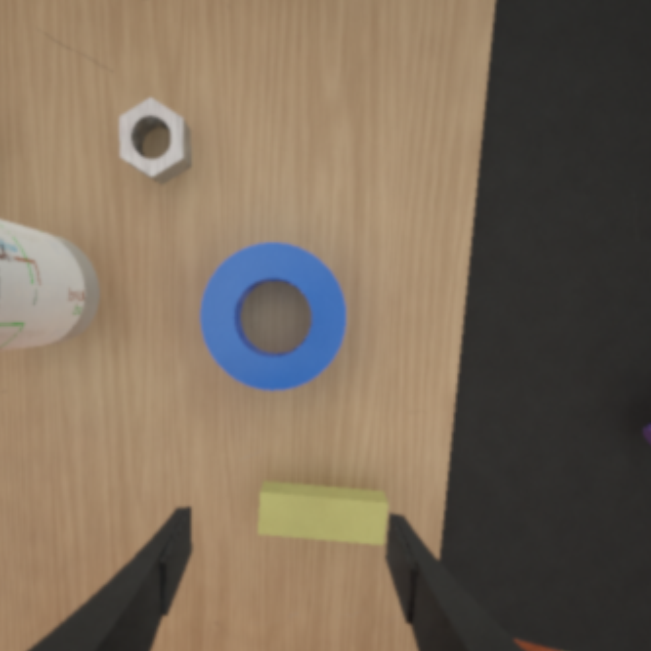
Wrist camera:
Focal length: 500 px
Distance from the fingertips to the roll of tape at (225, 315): 91 millimeters.
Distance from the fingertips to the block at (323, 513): 56 millimeters.
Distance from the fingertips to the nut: 171 millimeters.
